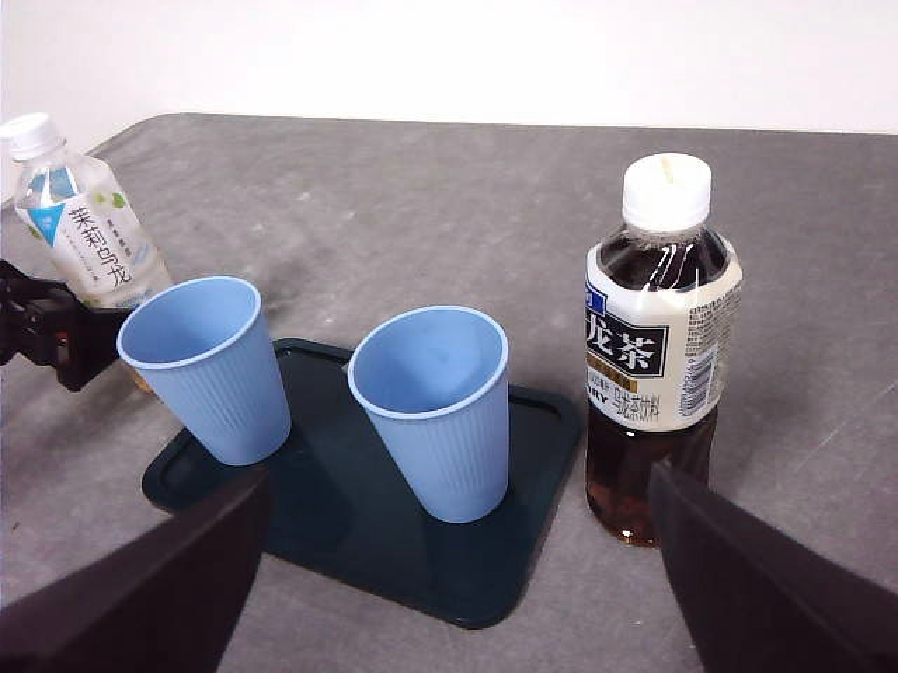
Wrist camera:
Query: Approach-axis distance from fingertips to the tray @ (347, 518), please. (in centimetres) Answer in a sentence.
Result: The approach depth from the fingertips to the tray @ (347, 518) is about 21.0 cm.
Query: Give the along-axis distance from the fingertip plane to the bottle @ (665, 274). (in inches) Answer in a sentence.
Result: Along where the gripper points, the separation between its tips and the bottle @ (665, 274) is 4.7 in.
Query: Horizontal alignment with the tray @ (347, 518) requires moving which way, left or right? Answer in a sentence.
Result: To grasp the tray @ (347, 518), the jaws have to slide left.
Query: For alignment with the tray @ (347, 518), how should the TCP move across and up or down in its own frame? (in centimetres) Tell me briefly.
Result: It's 6.8 cm left and 16.8 cm down.
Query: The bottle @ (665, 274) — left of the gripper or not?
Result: no
